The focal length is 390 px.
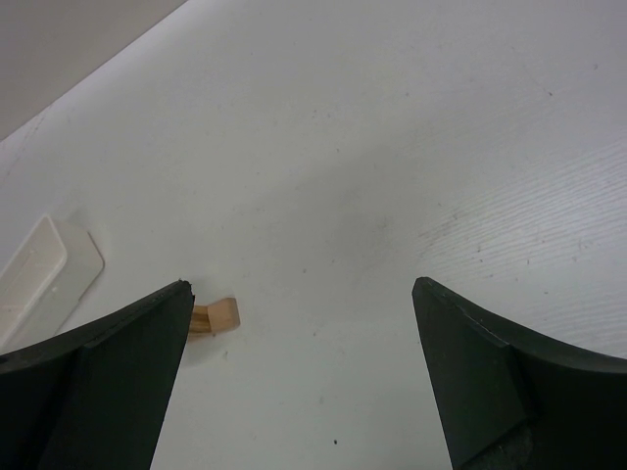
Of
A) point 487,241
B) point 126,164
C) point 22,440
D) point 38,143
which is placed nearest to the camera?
point 22,440

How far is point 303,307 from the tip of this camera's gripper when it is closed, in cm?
24.3

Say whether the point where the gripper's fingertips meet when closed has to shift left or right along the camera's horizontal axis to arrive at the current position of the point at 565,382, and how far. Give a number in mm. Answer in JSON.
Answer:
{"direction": "right", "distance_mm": 43}

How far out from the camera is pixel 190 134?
0.511 m

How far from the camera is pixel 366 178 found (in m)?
0.384

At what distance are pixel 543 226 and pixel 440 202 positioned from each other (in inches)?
3.31

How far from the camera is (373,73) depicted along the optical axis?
1.331 feet

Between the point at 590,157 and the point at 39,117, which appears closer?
the point at 590,157

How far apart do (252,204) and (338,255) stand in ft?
0.410

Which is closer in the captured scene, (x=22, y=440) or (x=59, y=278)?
(x=22, y=440)

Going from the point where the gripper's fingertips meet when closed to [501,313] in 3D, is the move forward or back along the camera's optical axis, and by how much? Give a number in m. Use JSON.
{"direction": "forward", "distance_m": 0.158}

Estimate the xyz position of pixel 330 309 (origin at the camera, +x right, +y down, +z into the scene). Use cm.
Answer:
(1.5, 6.9, 37.3)

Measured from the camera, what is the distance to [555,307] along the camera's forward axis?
0.292m

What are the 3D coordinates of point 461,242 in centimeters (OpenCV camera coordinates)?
(12.6, 0.4, 33.2)

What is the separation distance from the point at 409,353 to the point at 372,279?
73 mm

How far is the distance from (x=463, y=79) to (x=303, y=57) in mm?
190

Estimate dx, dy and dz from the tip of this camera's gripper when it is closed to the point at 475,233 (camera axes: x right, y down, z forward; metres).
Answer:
(0.142, -0.023, 0.180)

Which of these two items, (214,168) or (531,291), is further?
(214,168)

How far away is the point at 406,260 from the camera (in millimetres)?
351

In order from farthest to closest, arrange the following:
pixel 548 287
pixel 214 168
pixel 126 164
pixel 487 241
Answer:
pixel 126 164 > pixel 214 168 > pixel 487 241 > pixel 548 287

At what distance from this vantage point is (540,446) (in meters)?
0.068

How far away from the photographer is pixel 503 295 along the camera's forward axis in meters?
0.310

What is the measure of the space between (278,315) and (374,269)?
11.1cm

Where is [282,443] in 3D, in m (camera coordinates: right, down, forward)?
(-0.031, 0.196, 0.367)

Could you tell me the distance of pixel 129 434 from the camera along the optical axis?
9.9 cm

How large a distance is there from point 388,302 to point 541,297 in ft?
0.399

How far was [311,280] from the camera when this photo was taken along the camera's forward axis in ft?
1.276
